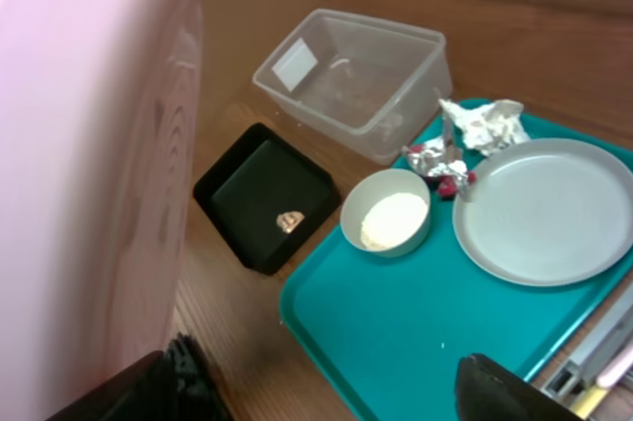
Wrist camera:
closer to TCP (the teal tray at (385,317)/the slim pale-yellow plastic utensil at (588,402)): The slim pale-yellow plastic utensil.
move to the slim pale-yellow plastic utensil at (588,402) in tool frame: 0.227 m right, 0.209 m down, 0.181 m forward.
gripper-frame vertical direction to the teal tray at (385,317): Down.
